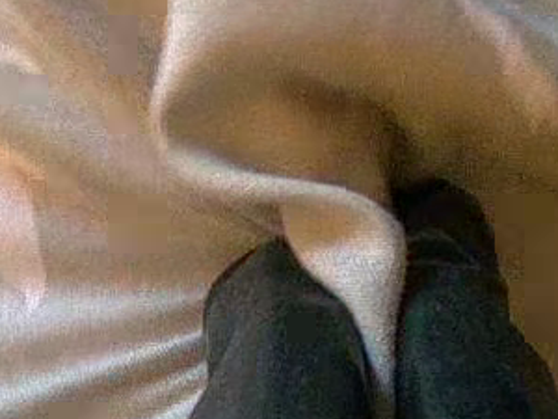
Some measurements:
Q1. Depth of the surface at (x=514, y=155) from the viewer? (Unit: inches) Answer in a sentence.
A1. The camera is separated from the surface at (x=514, y=155) by 3.2 inches.

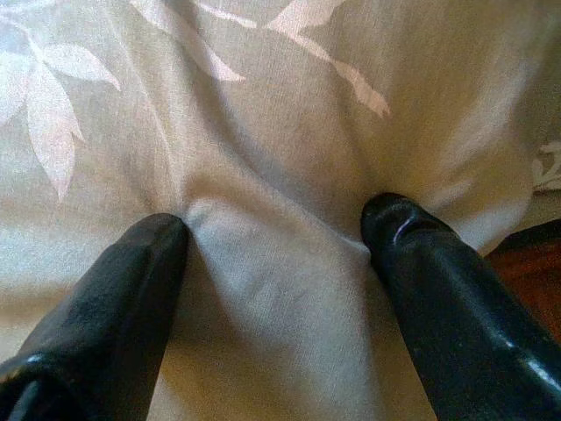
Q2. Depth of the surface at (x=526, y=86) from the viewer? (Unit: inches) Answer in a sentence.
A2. The camera is separated from the surface at (x=526, y=86) by 3.6 inches.

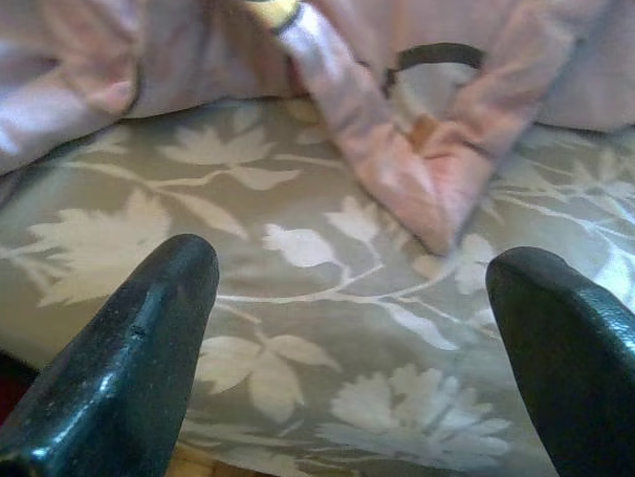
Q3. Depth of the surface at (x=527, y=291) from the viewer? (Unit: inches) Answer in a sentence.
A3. The camera is separated from the surface at (x=527, y=291) by 3.3 inches.

